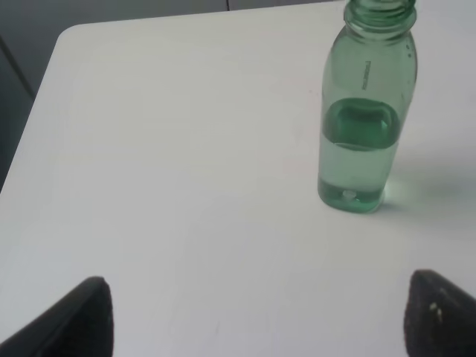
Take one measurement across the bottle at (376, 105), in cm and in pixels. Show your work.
True size ~ 6.3 cm
Edges: (322, 103), (408, 107)
Size in the image = sqrt((408 - 322)**2 + (107 - 103)**2) = 86 px
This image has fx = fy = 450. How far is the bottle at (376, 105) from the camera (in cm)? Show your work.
Distance = focal length * true size / size in the image = 450 * 6.3 / 86 = 33.0 cm
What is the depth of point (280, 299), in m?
0.390
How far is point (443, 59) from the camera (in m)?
0.561
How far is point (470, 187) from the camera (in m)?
0.443
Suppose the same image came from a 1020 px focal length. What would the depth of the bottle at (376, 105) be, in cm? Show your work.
Distance = focal length * true size / size in the image = 1020 * 6.3 / 86 = 74.7 cm
